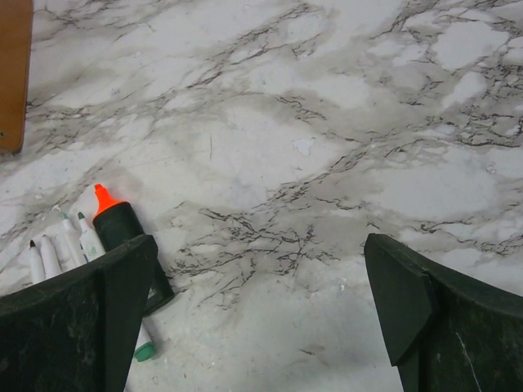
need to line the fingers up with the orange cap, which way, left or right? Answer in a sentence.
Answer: The lateral correction needed for the orange cap is to the left.
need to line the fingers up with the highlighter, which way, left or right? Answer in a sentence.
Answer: The lateral correction needed for the highlighter is to the left.
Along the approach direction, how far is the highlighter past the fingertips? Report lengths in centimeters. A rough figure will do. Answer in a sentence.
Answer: The fingertips would draw level with the highlighter after a forward move of 6cm.
